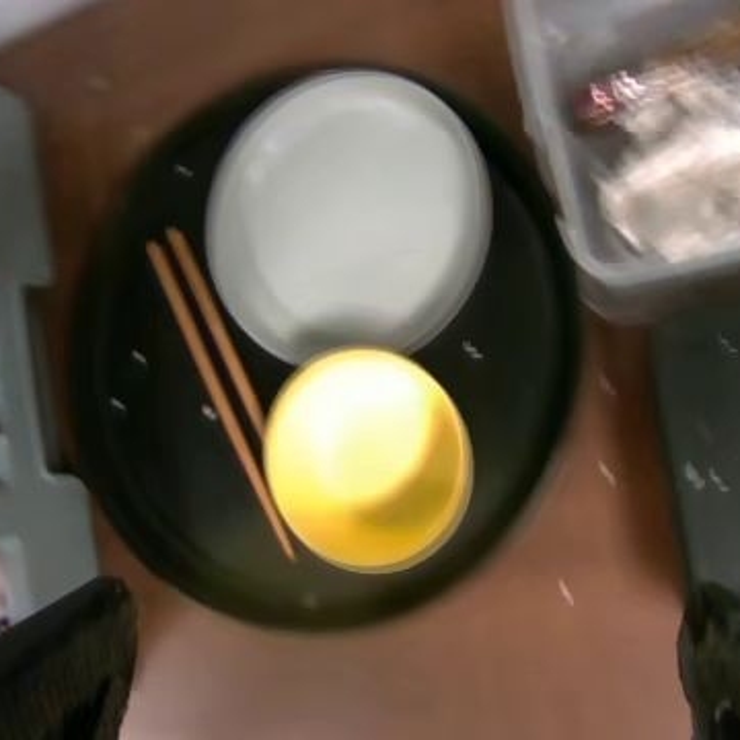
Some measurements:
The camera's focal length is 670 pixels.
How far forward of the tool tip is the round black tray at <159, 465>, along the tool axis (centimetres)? 32.8 cm.
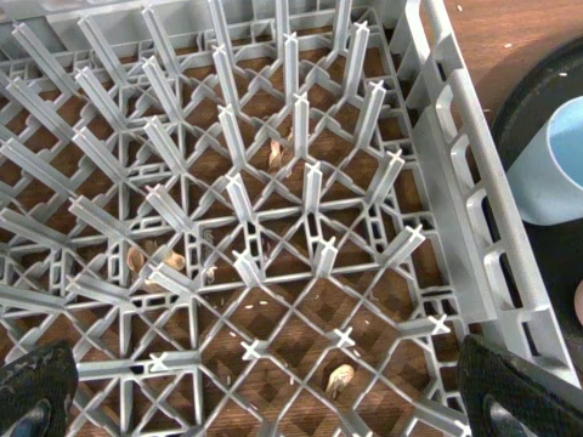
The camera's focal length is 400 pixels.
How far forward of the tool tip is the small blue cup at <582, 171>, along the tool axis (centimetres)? 21.6 cm.
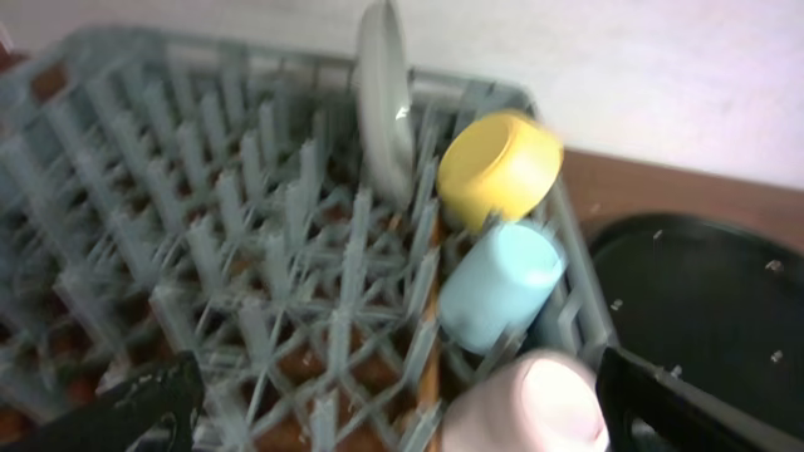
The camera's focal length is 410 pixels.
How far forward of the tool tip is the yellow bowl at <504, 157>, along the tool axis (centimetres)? 25.9 cm.
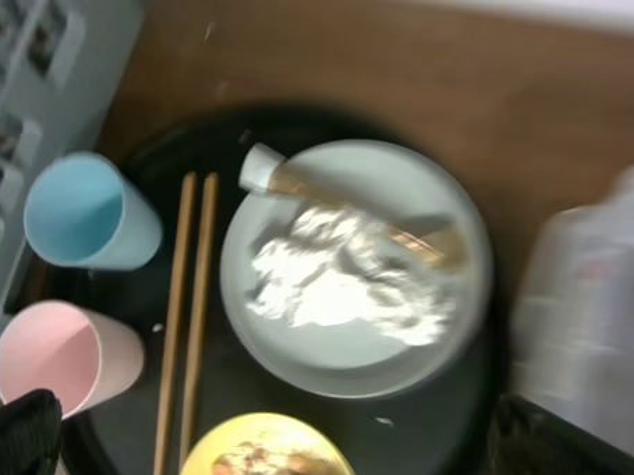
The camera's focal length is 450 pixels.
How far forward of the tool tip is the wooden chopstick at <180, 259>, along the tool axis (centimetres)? 26.5 cm.
